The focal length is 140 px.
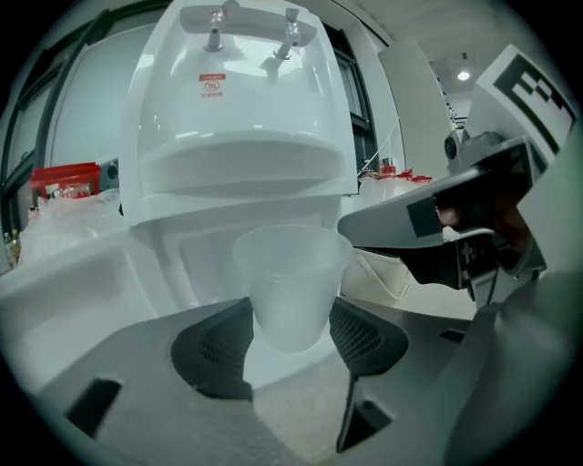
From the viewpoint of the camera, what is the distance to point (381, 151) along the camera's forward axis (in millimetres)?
1025

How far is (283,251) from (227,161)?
0.096m

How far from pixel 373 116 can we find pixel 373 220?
1.557 meters

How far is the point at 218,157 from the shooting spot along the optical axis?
10.7 cm

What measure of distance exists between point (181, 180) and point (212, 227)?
0.079 m

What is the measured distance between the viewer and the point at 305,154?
13.6cm

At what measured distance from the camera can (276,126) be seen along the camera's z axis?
151 millimetres

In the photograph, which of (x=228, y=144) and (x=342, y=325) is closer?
(x=342, y=325)

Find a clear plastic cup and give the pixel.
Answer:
(290, 272)

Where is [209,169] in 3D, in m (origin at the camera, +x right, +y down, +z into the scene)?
(-0.074, -0.056, 0.107)

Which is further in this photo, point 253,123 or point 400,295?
point 400,295

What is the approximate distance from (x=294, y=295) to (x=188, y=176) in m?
0.129

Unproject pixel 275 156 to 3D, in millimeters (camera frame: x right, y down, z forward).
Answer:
(-16, -75, 126)

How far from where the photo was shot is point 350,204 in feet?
2.016

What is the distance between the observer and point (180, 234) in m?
0.148

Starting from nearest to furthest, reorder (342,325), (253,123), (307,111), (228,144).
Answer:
(342,325) → (228,144) → (253,123) → (307,111)

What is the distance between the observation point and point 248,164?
120 millimetres

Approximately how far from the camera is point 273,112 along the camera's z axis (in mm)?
146
